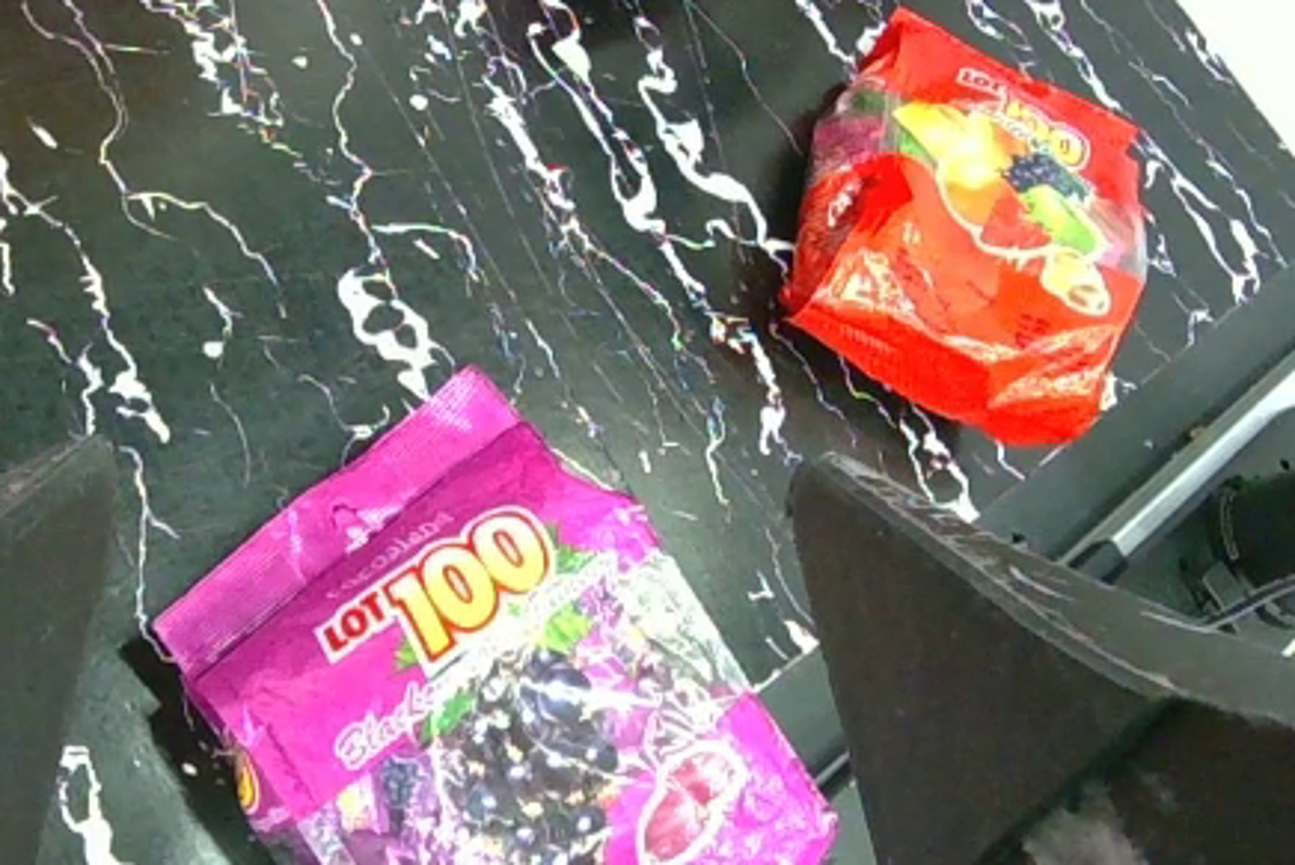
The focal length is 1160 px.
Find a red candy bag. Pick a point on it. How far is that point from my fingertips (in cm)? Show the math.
Where the fingertips would meet: at (461, 467), depth ≈ 14.9 cm
Red candy bag: at (969, 248), depth ≈ 45.9 cm
Ahead = object depth − fingertip depth = 45.9 − 14.9 = 31.0 cm
Right of the fingertips ≈ 19.8 cm
Down from the fingertips ≈ -4.7 cm
Straight-line distance = √(ahead² + right² + down²) = √(31.0² + 19.8² + (-4.7)²) = 37.1 cm
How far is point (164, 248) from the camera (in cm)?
39.9
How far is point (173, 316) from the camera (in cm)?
39.1
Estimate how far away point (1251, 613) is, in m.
0.496
